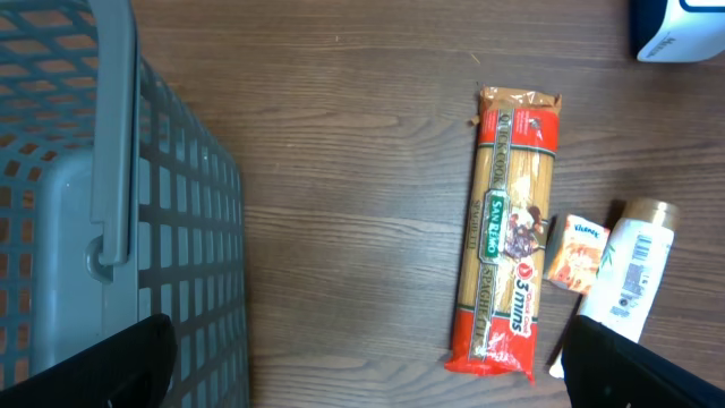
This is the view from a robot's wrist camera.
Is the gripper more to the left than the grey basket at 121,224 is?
No.
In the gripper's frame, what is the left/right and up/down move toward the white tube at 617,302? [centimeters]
The gripper should go 26.2 cm to the right and 18.3 cm down.
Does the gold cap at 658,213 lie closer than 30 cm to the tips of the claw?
No.
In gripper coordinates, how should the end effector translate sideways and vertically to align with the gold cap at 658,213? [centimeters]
The sideways and vertical offset from the gripper's axis to the gold cap at 658,213 is 29.9 cm to the right and 9.8 cm down.
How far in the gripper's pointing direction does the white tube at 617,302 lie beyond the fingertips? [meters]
Looks like 0.224 m.
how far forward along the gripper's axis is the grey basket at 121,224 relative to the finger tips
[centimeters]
That'd be 6.6 cm.
